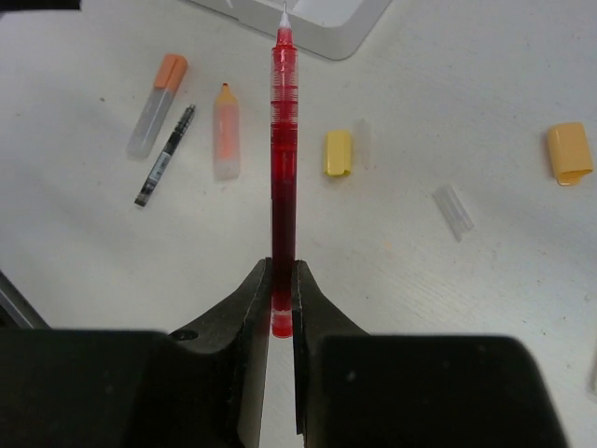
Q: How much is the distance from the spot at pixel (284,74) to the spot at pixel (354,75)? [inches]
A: 10 in
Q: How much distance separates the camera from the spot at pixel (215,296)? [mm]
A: 314 mm
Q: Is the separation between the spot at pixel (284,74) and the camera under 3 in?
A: nope
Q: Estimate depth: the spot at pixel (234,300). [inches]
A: 4 in
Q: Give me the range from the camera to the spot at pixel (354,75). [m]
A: 0.34 m
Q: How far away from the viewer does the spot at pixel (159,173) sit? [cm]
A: 36 cm
